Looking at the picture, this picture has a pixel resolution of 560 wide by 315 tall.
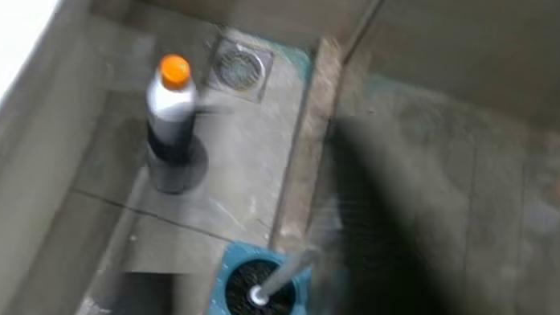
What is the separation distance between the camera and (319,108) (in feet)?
2.587

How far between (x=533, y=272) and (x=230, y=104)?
50.9 centimetres

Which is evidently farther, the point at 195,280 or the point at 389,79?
the point at 389,79

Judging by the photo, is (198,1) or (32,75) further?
(198,1)

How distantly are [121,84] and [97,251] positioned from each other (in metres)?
0.255

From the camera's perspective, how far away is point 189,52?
81.6 centimetres

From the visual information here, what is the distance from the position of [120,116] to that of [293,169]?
26.7 cm

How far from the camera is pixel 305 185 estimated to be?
2.425ft

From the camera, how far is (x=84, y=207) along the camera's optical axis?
69.0 centimetres

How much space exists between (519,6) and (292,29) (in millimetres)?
316

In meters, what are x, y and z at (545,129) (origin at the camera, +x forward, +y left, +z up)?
(0.868, -0.409, 0.044)

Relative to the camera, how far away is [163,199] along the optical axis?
725 mm

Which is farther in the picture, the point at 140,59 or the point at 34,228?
the point at 140,59

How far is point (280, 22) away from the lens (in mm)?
822

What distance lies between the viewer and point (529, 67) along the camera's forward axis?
759mm

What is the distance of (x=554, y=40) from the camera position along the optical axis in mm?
714

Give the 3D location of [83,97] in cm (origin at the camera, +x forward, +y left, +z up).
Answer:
(66.5, 26.5, 8.0)

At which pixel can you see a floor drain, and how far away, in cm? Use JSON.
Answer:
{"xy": [242, 68], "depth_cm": 83.1}
